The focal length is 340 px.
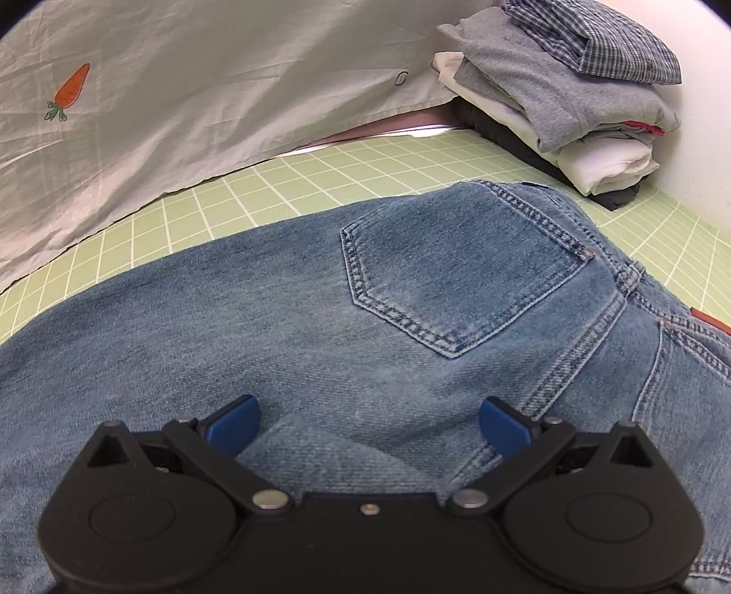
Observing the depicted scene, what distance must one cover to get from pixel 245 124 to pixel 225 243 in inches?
9.71

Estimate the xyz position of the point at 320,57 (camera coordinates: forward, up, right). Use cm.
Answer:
(34.0, 33.3, -6.8)

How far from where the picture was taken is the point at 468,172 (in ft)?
1.22

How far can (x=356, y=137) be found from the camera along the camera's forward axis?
446 millimetres

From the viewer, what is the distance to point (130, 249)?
262 mm

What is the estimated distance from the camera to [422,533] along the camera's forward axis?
0.05 m

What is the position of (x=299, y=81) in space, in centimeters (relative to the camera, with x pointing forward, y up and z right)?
(35.1, 30.0, -9.4)

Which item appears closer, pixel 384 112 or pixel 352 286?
pixel 352 286

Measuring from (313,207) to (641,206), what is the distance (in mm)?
456

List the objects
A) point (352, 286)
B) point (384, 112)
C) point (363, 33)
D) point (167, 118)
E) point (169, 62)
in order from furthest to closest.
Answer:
point (384, 112) > point (363, 33) > point (167, 118) > point (169, 62) > point (352, 286)

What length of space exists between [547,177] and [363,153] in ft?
0.81

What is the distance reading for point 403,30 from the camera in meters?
0.36

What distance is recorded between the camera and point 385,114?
444mm

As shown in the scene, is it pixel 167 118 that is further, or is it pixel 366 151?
pixel 366 151

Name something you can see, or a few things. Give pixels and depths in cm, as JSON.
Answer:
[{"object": "white sheet", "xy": [205, 91], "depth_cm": 29.6}, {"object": "green grid mat", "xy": [320, 177], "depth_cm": 34.7}]

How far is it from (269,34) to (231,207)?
8.91 inches

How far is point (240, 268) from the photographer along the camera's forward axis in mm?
201

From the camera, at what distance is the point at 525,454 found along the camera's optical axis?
0.07m
